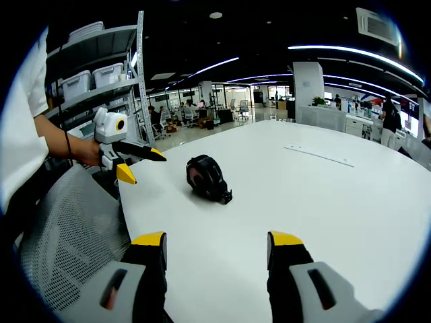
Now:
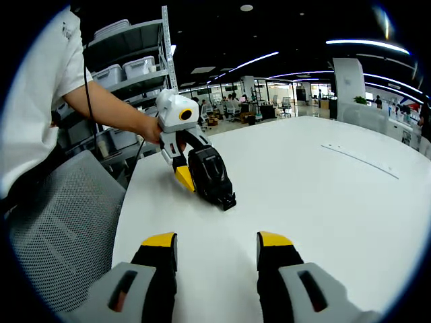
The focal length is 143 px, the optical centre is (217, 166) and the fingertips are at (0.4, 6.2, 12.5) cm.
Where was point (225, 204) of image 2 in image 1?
[226, 199]
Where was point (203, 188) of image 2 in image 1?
[206, 189]
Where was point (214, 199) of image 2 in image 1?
[216, 197]
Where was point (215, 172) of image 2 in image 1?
[217, 175]
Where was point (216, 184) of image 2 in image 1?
[215, 185]
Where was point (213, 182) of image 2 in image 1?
[214, 183]
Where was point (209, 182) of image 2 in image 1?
[211, 184]
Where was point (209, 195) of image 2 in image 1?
[211, 194]
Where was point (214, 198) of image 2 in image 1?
[216, 195]
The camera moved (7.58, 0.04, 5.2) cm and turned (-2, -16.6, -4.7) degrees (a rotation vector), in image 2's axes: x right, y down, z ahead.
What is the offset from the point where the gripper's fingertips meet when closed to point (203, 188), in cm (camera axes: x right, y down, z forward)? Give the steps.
In image 1: (206, 189)
Lens distortion: small
Without the rotation = (206, 189) rotated by (2, 16.6, 4.7) degrees = (246, 185)
Disparity in x = 246 − 203 = 43 px
Pixels from centre = 246 − 217 = 29 px
Depth = (focal length × move right − pixels from centre × move ahead) / disparity = (143 × 7.58 − 29 × 5.2) / 43 = (1083.94 − 150.8) / 43 = 933.14 / 43 = 21.7 cm
Right of the camera = (x − centre x) × depth / focal length = (203 − 217) × 21.7 / 143 = -2.1 cm
Down from the camera = (y − centre y) × depth / focal length = (188 − 166) × 21.7 / 143 = 3.3 cm
Offset = (right, down, depth) − fingertips = (-2.1, 3.3, 21.7) − (0.4, 6.2, 12.5) = (-2.5, -2.9, 9.2) cm
Between the fingers? no
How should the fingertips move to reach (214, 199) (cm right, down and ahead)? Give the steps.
In image 1: (216, 197)
Lens distortion: small
Without the rotation = (216, 197) rotated by (2, 16.6, 4.7) degrees = (256, 194)
Disparity in x = 256 − 214 = 42 px
Pixels from centre = 256 − 217 = 39 px
Depth = (focal length × move right − pixels from centre × move ahead) / disparity = (143 × 7.58 − 39 × 5.2) / 42 = (1083.94 − 202.8) / 42 = 881.14 / 42 = 21.0 cm
Right of the camera = (x − centre x) × depth / focal length = (214 − 217) × 21.0 / 143 = -0.4 cm
Down from the camera = (y − centre y) × depth / focal length = (199 − 166) × 21.0 / 143 = 4.8 cm
Offset = (right, down, depth) − fingertips = (-0.4, 4.8, 21.0) − (0.4, 6.2, 12.5) = (-0.8, -1.4, 8.5) cm
Between the fingers? no
